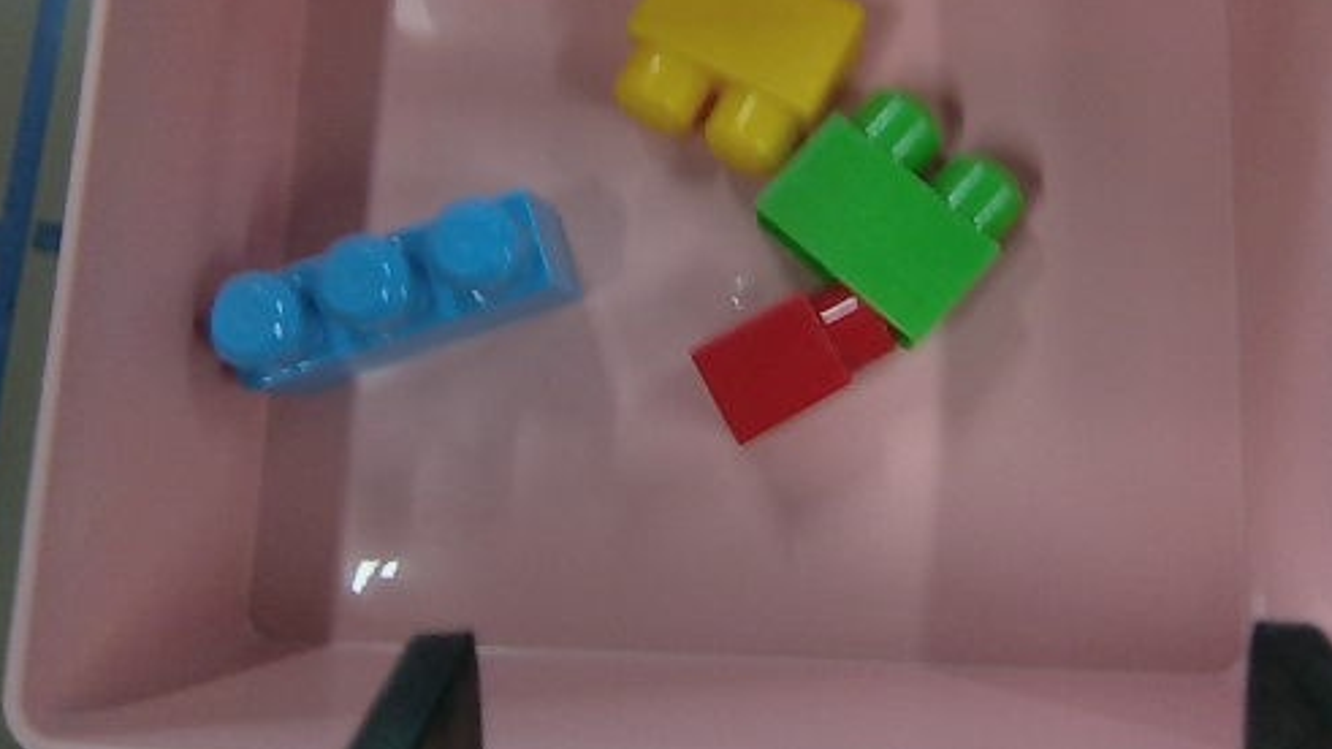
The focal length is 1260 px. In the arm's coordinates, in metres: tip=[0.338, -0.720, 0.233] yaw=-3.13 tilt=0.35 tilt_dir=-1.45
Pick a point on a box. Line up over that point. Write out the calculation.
Box: pixel (977, 584)
Where the gripper would land: (839, 570)
Offset right in the image ≈ 0.042 m
Offset up in the image ≈ -0.005 m
Image right, in the arm's axes = (cos(yaw), sin(yaw)) = (cos(-3.13), sin(-3.13)) = (-1.000, -0.012)
Image up, in the arm's axes = (-sin(yaw), cos(yaw)) = (0.012, -1.000)
Move = offset right × image right + offset up × image up = 0.042 × (-1.000, -0.012) + (-0.005) × (0.012, -1.000) = (-0.042, 0.004) m
Goal = tip + move = (0.338, -0.720) + (-0.042, 0.004) = (0.296, -0.716) m
Length of the move = √((-0.042)² + 0.004²) = 0.042 m
Already lined up (within 0.02 m)? 0.042 ≥ 0.02, so no
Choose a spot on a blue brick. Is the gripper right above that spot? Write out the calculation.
Blue brick: pixel (326, 318)
Where the gripper would land: (839, 570)
Offset right in the image ≈ -0.143 m
Offset up in the image ≈ 0.073 m
Image right, in the arm's axes = (cos(yaw), sin(yaw)) = (cos(-3.13), sin(-3.13)) = (-1.000, -0.012)
Image up, in the arm's axes = (-sin(yaw), cos(yaw)) = (0.012, -1.000)
Move = offset right × image right + offset up × image up = -0.143 × (-1.000, -0.012) + 0.073 × (0.012, -1.000) = (0.144, -0.071) m
Goal = tip + move = (0.338, -0.720) + (0.144, -0.071) = (0.482, -0.791) m
Length of the move = √(0.144² + (-0.071)²) = 0.161 m
Lined up (within 0.02 m)? 0.161 ≥ 0.02, so no
